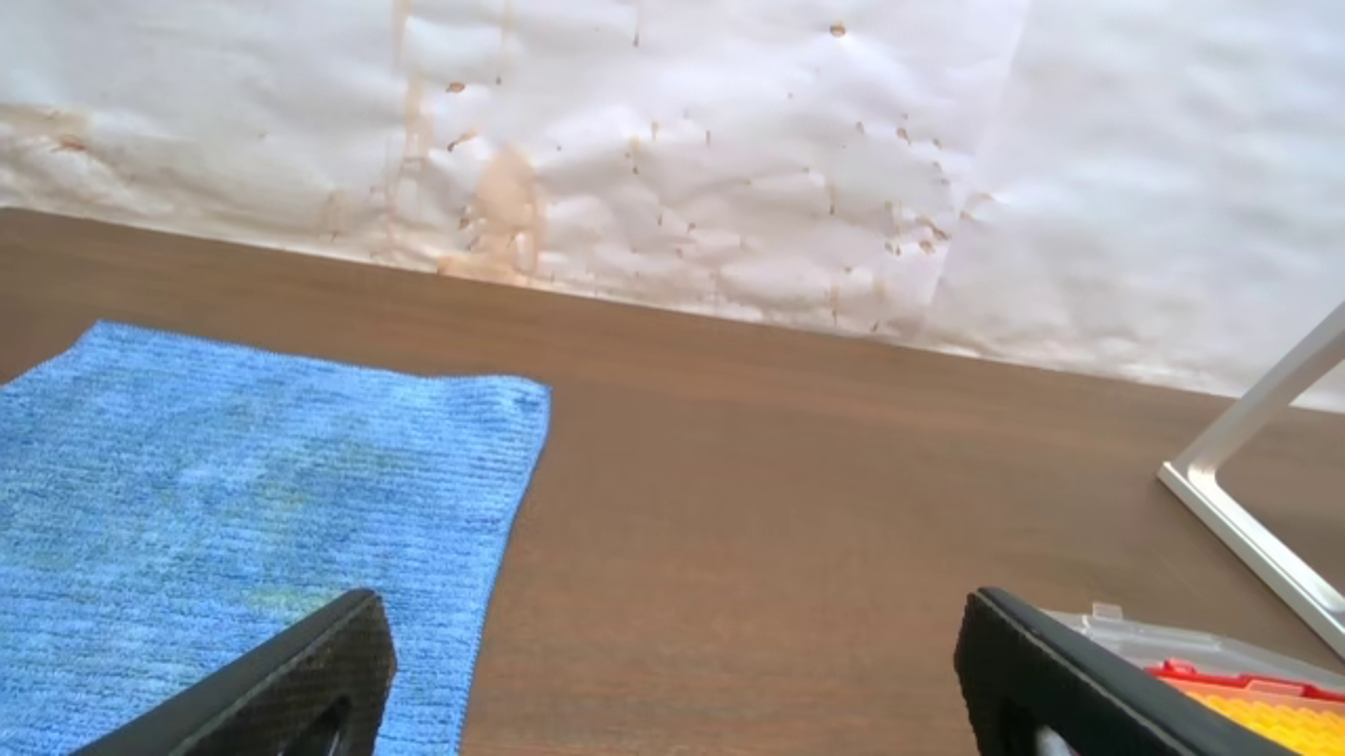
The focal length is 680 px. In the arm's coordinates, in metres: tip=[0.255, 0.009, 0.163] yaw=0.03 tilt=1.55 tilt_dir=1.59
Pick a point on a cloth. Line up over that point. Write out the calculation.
Cloth: pixel (236, 479)
Spot straight below the gripper: below the image
Error right in the image ≈ -0.201 m
Error up in the image ≈ 0.197 m
Image right, in the arm's axes = (cos(yaw), sin(yaw)) = (cos(0.03), sin(0.03)) = (1.000, 0.030)
Image up, in the arm's axes = (-sin(yaw), cos(yaw)) = (-0.030, 1.000)
Move = error right × image right + error up × image up = -0.201 × (1.000, 0.030) + 0.197 × (-0.030, 1.000) = (-0.207, 0.191) m
New position = tip + move = (0.255, 0.009) + (-0.207, 0.191) = (0.048, 0.200) m
Distance to move = √((-0.207)² + 0.191²) = 0.282 m
Already lined up (within 0.02 m)? 0.282 ≥ 0.02, so no
